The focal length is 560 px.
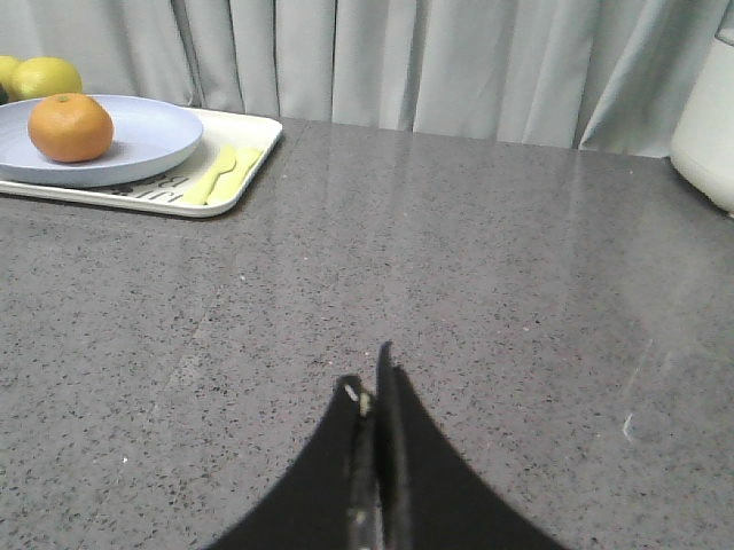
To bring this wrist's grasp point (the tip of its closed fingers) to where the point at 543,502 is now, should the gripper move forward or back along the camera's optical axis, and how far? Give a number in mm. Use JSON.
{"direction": "forward", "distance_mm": 168}

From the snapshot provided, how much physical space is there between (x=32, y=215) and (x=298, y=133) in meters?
0.333

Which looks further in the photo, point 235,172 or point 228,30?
point 228,30

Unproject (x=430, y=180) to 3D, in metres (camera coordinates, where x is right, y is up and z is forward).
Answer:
(0.075, 0.091, 0.629)

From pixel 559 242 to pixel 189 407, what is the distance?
0.364 metres

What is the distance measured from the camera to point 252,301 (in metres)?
0.404

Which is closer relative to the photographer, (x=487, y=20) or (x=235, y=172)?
(x=235, y=172)

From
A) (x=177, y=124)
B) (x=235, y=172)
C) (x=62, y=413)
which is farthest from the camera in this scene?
(x=177, y=124)

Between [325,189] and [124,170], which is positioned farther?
[325,189]

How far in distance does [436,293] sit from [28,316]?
281mm

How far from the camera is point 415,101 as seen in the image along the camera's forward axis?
0.761 metres

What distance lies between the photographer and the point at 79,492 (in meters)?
0.266

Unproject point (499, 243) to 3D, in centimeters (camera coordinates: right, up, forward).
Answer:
(12.4, 1.7, 51.7)

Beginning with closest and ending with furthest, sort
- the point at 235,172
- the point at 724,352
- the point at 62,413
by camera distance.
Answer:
1. the point at 62,413
2. the point at 724,352
3. the point at 235,172

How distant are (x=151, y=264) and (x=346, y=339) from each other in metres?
0.167

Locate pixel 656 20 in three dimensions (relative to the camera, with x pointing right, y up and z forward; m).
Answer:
(0.348, 0.287, 0.677)

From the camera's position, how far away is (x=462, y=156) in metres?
0.703

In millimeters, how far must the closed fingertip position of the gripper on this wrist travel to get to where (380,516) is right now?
22

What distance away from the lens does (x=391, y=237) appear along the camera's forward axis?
1.660ft

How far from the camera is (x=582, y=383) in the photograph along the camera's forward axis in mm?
363

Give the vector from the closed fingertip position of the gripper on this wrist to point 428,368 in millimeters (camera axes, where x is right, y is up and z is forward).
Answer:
(39, -36, 245)

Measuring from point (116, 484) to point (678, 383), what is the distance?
0.340m

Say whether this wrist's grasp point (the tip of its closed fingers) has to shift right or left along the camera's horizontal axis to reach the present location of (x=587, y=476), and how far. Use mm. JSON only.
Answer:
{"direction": "right", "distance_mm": 116}

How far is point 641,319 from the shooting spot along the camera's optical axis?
0.432 m

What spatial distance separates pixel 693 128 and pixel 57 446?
668 mm

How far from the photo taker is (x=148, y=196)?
0.522 m

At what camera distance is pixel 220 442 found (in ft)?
0.974
